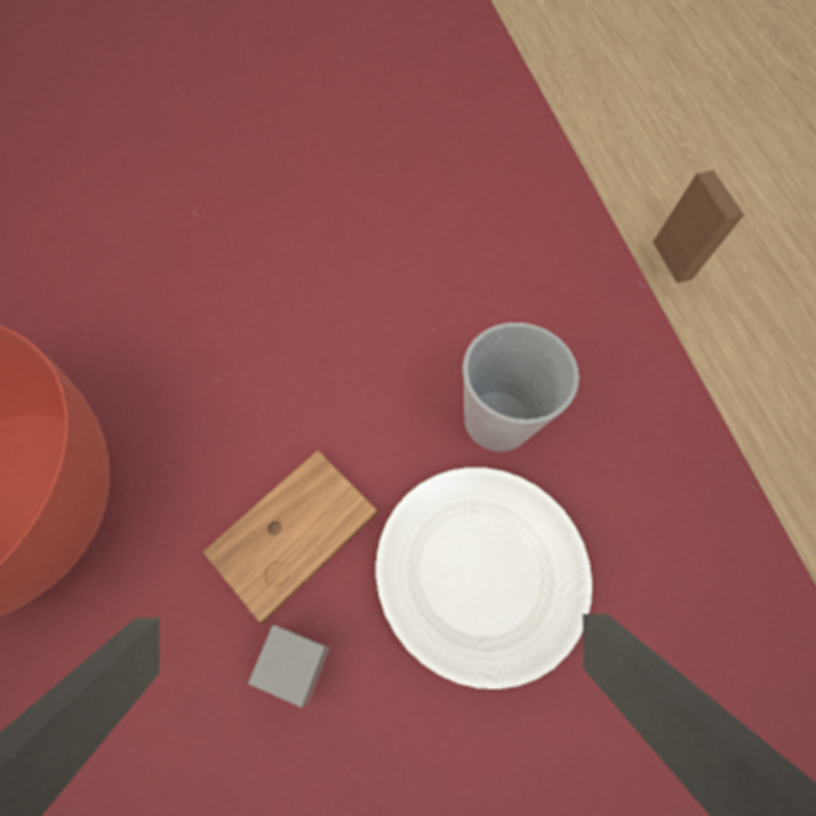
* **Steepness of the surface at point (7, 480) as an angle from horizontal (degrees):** 0 degrees
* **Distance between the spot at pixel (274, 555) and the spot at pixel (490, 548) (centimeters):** 18.1 cm
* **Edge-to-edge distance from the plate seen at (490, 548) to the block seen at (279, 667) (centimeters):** 5.1 cm
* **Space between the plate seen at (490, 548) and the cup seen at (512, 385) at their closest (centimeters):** 2.3 cm
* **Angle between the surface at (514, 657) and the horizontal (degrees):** 31 degrees
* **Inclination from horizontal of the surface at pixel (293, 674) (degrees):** 0 degrees
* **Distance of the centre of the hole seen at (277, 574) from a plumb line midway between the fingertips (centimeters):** 10.5 cm
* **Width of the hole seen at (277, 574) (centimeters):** 2.1 cm
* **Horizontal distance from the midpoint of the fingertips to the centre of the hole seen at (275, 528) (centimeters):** 13.3 cm
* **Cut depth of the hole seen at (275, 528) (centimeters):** 0.9 cm
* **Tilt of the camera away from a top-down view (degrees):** 24 degrees
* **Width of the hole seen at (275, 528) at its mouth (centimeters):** 1.3 cm
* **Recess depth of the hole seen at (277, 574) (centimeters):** 0.5 cm
